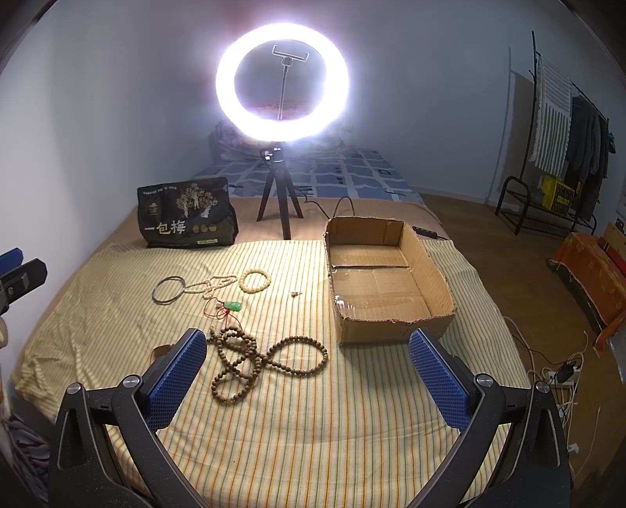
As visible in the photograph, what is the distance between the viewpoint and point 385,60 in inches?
46.84

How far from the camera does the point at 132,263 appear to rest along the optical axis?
0.444m

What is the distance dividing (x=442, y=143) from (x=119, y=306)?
2068mm

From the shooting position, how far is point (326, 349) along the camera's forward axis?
0.306 meters

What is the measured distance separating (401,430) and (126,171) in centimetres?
94.6

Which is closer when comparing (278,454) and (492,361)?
(278,454)

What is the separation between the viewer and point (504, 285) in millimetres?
881

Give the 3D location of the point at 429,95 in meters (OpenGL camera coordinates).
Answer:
(0.893, 1.210, -1.293)

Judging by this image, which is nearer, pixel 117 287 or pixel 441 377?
pixel 441 377

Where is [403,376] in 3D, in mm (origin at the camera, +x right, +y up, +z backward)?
(123, -151, -268)

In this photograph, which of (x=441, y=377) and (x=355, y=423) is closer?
(x=441, y=377)

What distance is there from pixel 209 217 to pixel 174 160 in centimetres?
64.7

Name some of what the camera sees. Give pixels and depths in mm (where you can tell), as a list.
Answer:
- open cardboard box (383, 281): 413 mm
- tripod (281, 86): 379 mm
- cream bead bracelet (255, 280)
- black snack bag (184, 215): 472 mm
- tiny earring (295, 293): 389 mm
- long brown bead string (254, 359)

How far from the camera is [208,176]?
102.7 cm

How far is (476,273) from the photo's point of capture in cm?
43.6

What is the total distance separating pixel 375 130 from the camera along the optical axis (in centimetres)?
152.1

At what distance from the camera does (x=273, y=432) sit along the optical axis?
0.709ft

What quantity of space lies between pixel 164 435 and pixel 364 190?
0.866m
